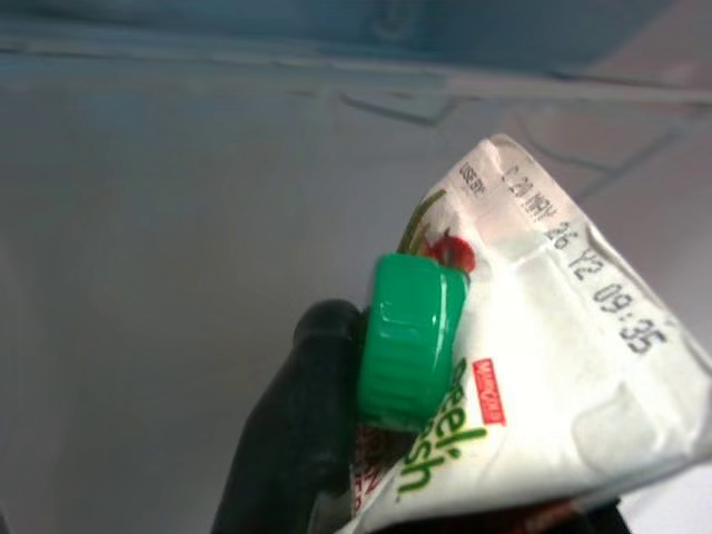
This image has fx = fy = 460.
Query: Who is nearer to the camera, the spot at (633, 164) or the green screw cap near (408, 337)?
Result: the green screw cap near (408, 337)
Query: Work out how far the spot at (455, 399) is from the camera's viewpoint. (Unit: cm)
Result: 7 cm
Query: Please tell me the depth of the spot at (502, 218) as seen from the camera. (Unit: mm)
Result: 74 mm
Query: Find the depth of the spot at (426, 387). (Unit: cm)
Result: 7 cm
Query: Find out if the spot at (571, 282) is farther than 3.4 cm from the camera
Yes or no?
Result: yes
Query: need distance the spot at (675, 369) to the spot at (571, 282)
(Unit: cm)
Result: 2 cm
